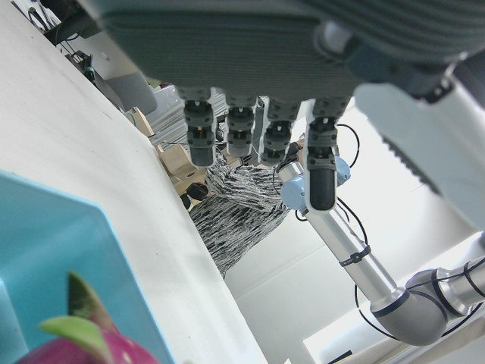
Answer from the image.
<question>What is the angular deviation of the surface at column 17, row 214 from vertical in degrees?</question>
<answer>2</answer>
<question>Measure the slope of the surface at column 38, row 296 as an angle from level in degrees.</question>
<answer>89</answer>
